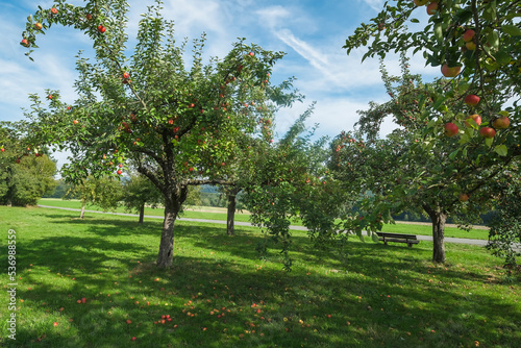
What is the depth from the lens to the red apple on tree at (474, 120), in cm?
181.2
